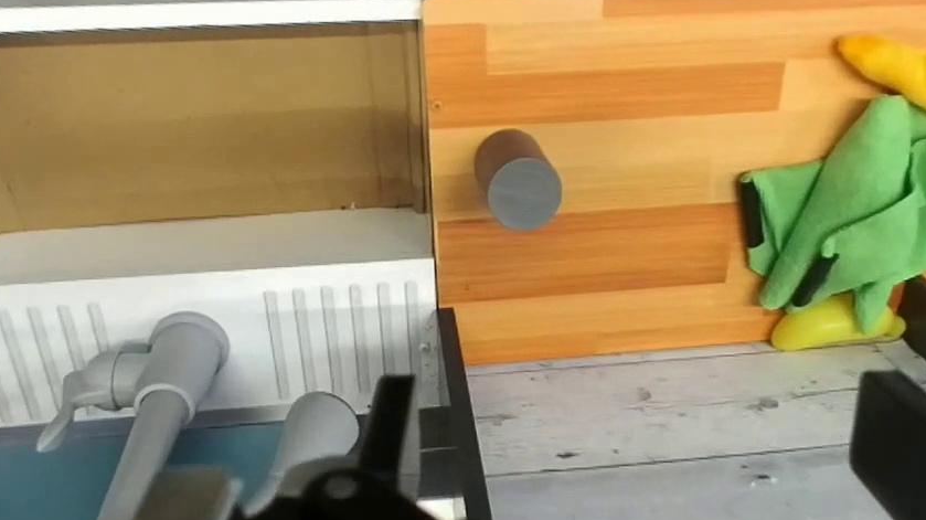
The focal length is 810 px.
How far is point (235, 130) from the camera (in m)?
0.566
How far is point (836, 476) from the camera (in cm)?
45.7
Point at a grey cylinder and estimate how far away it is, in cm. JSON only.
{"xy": [517, 177], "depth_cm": 44.4}
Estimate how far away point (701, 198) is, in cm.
53.2
